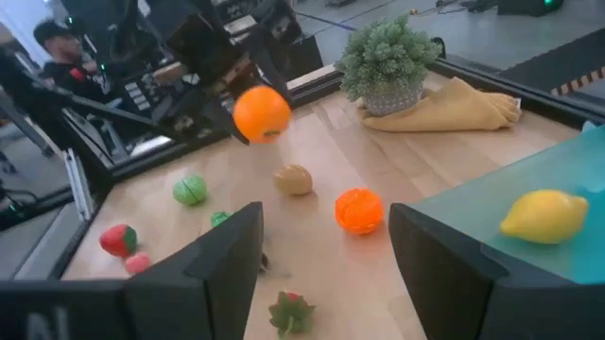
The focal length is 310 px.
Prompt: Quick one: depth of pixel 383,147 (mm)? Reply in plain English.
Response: The depth of pixel 383,147 is 452 mm.

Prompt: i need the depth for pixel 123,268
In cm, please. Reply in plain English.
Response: Relative to the camera, pixel 123,268 sits at a depth of 43.0 cm.

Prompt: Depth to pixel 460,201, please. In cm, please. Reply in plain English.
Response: Pixel 460,201 is at a depth of 26.0 cm.

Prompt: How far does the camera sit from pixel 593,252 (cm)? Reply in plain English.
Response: The z-distance from the camera to pixel 593,252 is 24.1 cm.

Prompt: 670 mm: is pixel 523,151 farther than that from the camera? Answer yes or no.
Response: No

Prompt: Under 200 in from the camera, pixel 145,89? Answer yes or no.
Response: Yes

